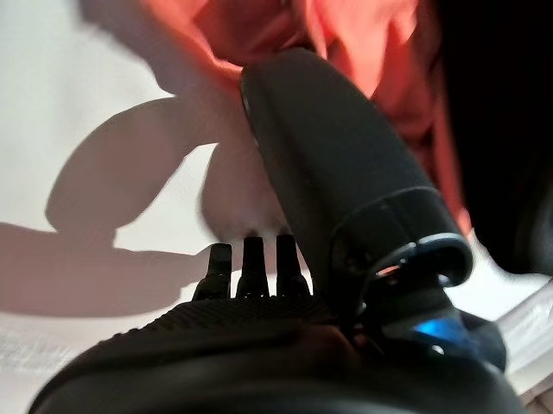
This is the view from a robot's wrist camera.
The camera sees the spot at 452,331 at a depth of 6 centimetres.
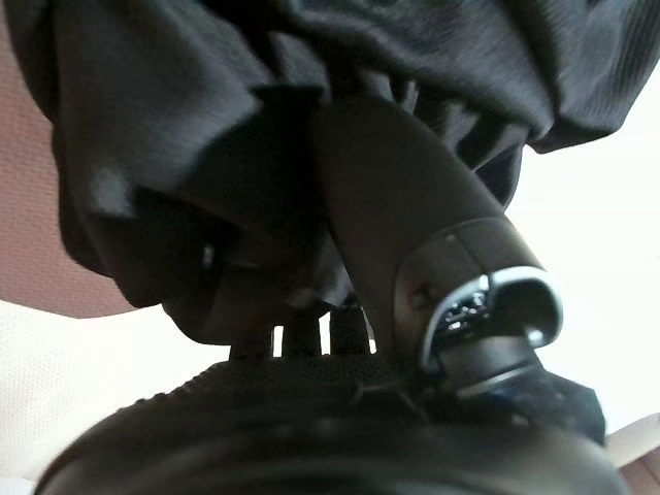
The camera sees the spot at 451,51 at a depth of 10 centimetres.
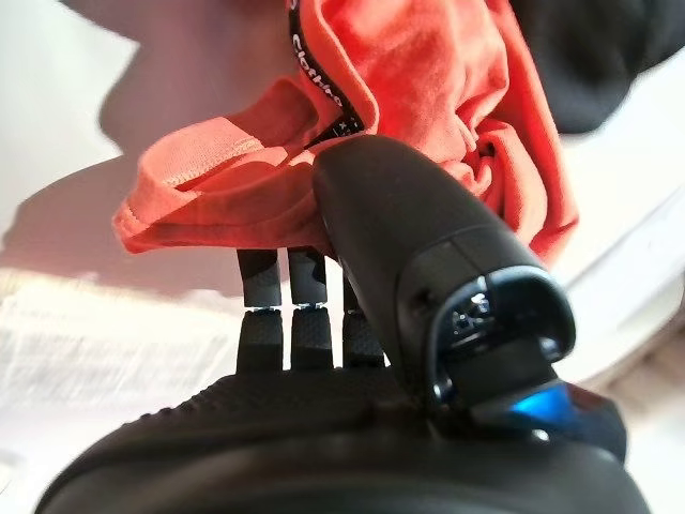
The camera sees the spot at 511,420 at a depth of 5 centimetres.
